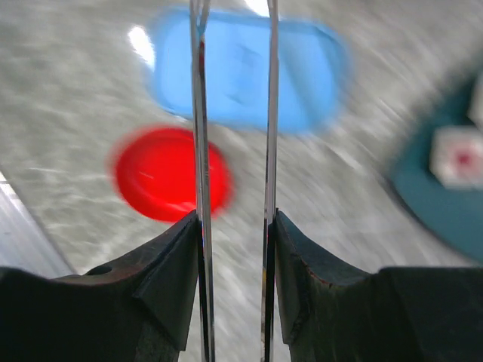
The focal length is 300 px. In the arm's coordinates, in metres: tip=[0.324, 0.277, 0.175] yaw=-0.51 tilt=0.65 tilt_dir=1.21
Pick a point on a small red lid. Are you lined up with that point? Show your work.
Small red lid: pixel (155, 171)
Going straight down, the gripper lands at: (260, 160)
Gap right in the image: about -0.105 m
Gap up in the image: about -0.008 m
Image right, in the arm's axes = (cos(yaw), sin(yaw)) = (cos(-0.51), sin(-0.51)) = (0.873, -0.488)
Image up, in the arm's axes = (-sin(yaw), cos(yaw)) = (0.488, 0.873)
Move = gap right * image right + gap up * image up = -0.105 * (0.873, -0.488) + (-0.008) * (0.488, 0.873) = (-0.096, 0.044) m
Goal = tip + move = (0.324, 0.277) + (-0.096, 0.044) = (0.228, 0.321) m
Length of the move = sqrt((-0.096)^2 + 0.044^2) = 0.106 m
Lined up (within 0.02 m)? 0.106 >= 0.02, so no
